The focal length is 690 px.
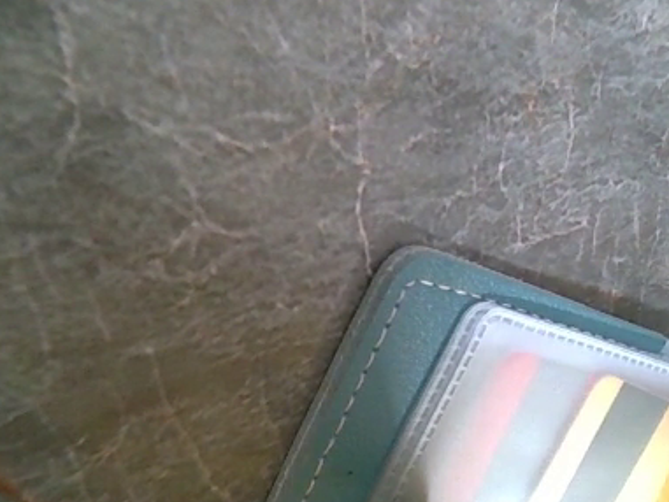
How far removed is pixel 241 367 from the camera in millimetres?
75

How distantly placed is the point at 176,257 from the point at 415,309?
0.094ft

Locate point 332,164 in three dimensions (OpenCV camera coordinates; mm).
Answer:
(0, -9, 71)

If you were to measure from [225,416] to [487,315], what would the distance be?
3.4 centimetres

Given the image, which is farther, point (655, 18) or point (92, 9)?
point (655, 18)

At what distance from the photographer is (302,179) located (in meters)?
0.07

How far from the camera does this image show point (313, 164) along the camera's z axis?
0.07m

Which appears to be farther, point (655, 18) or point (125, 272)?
point (655, 18)

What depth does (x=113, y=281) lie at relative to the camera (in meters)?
0.06

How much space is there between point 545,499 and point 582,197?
0.150ft

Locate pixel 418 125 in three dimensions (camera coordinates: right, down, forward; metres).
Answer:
(0.009, -0.013, 0.074)

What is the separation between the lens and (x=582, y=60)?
8.2 centimetres

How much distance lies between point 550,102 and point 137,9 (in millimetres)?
49

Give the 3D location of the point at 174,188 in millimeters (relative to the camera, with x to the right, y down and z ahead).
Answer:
(-14, -6, 64)

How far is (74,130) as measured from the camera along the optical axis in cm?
5.8

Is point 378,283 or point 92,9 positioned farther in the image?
point 378,283

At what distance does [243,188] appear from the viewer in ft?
0.22

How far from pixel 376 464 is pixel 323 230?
3.2 centimetres

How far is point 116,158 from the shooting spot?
0.197 ft

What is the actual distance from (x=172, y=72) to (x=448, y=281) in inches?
1.54

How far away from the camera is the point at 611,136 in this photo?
0.09 metres
